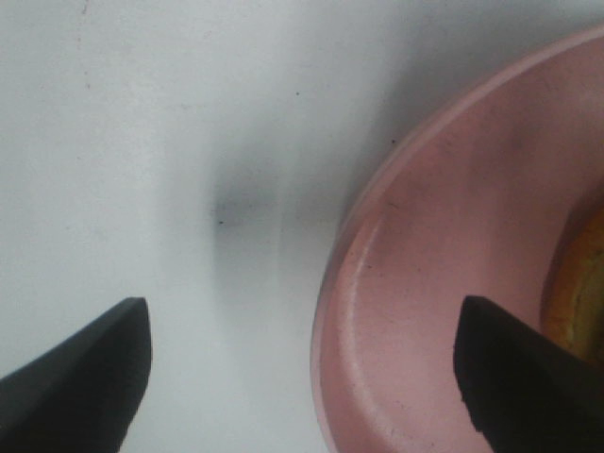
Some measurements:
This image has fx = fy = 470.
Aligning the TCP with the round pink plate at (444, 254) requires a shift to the right.
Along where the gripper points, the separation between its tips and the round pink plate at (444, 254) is 4.8 cm.
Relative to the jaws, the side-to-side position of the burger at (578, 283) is 8.8 cm to the right.
